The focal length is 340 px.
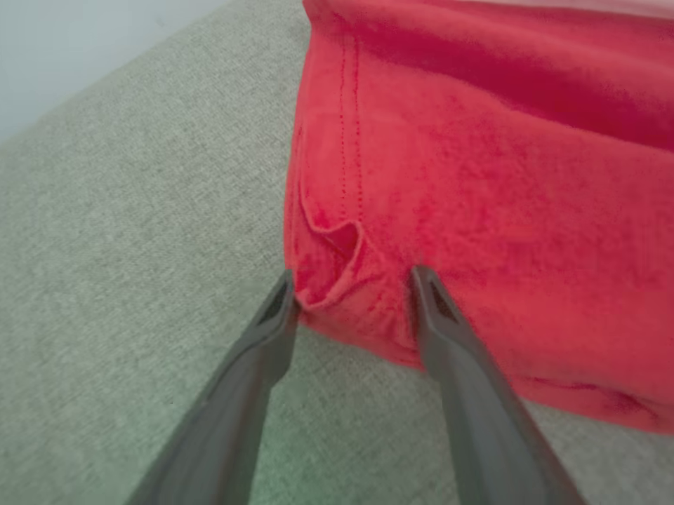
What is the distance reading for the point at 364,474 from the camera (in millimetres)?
85

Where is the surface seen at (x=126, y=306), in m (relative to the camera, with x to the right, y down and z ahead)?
(-0.066, 0.017, 0.108)

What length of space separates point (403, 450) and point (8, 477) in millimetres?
113

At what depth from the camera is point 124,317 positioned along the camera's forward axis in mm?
107

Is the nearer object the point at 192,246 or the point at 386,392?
the point at 386,392

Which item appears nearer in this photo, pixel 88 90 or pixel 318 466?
pixel 318 466

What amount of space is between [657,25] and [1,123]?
0.292 m

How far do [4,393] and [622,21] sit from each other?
26.2cm

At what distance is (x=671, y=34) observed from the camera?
0.129 metres

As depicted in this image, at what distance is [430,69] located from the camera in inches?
5.43

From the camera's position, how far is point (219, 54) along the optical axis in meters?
0.147

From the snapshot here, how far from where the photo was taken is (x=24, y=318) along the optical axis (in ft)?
0.364

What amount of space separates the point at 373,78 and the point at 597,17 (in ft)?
0.318

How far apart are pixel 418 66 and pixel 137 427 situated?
0.159 metres

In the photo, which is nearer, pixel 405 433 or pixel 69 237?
pixel 405 433

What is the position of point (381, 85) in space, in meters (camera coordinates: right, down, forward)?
(0.018, -0.066, 0.136)

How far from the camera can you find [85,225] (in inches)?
4.77

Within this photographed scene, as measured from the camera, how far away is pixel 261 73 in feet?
0.458

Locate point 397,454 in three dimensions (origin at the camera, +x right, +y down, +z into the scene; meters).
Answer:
(0.016, 0.053, 0.086)

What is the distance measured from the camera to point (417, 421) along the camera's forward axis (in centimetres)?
8.8

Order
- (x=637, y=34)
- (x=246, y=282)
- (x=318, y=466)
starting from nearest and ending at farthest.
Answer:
1. (x=318, y=466)
2. (x=246, y=282)
3. (x=637, y=34)

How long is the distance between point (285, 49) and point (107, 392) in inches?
5.52

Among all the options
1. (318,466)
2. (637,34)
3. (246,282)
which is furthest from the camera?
(637,34)
